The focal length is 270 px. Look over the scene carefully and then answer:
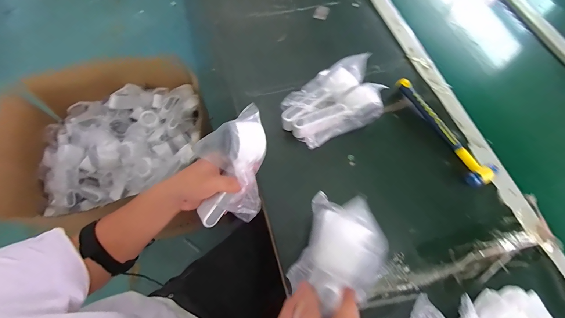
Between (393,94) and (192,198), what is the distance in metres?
0.457

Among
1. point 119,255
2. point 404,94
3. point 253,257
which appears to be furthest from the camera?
point 253,257

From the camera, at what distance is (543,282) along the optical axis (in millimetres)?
410

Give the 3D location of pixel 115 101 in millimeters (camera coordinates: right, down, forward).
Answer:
(-476, -162, 782)

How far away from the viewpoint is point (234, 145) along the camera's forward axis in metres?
0.383

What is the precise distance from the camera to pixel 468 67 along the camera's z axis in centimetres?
171.1

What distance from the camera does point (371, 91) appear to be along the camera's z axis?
49.8 centimetres

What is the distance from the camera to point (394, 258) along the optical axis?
1.438ft

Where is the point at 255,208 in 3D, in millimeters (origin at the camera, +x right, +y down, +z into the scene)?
(-39, 73, 405)

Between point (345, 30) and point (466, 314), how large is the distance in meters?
0.596

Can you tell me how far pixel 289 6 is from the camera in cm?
69.5

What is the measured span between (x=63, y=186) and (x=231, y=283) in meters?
0.489

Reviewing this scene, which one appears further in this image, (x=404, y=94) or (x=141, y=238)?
(x=404, y=94)

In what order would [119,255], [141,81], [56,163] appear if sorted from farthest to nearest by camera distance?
[141,81] → [56,163] → [119,255]

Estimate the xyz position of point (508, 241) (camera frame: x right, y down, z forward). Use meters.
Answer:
(0.355, 0.130, 0.433)

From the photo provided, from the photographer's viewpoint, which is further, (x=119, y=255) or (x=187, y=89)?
(x=187, y=89)

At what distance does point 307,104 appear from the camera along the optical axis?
0.519 m

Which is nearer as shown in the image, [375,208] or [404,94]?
[375,208]

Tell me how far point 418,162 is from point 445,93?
181 millimetres

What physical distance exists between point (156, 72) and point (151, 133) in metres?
0.210

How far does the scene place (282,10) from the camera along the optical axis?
0.690 m

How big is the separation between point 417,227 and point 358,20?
0.497 m

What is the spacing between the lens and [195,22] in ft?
6.286
